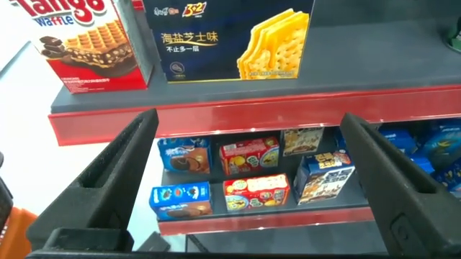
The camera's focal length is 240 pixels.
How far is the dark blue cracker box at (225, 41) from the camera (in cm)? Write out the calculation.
Physical size: about 15.5 cm
Edges: (155, 41), (305, 41)
Size in the image = 305 - 155 = 150 px
Depth = focal length * physical size / size in the image = 240 * 15.5 / 150 = 24.8 cm
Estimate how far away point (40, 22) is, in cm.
22.5
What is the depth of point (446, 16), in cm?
36.0
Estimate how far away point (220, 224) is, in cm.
59.5
